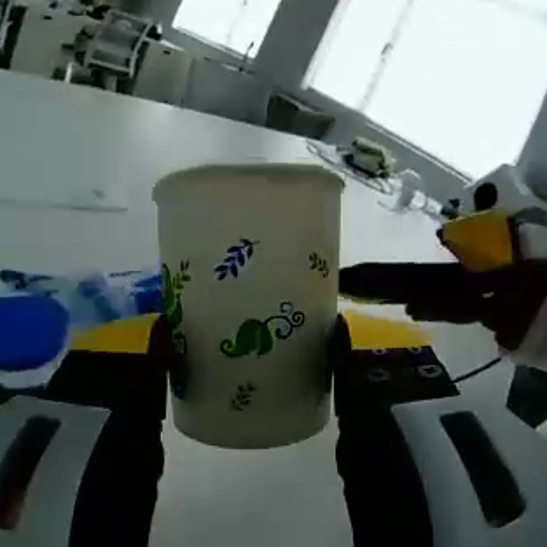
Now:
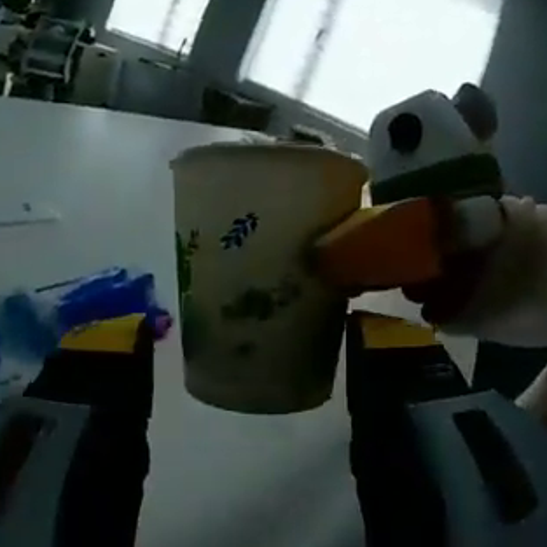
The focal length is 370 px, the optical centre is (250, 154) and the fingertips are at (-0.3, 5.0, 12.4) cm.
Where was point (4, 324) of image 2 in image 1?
[75, 306]
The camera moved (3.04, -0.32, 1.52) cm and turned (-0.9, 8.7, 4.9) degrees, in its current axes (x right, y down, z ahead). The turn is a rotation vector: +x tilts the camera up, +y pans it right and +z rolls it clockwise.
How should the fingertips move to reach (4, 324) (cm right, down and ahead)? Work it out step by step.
Same point in image 1: (75, 306)
Lens distortion: too large to triangulate
Depth by eye: about 24.7 cm
Right of the camera: about -21.7 cm
Down from the camera: about 14.9 cm
From the fingertips = (right, down, depth) - fingertips = (-21.7, 14.9, 24.7) - (-0.3, 5.0, 12.4) = (-21.4, 9.9, 12.3) cm
Is that point where the fingertips would close? no
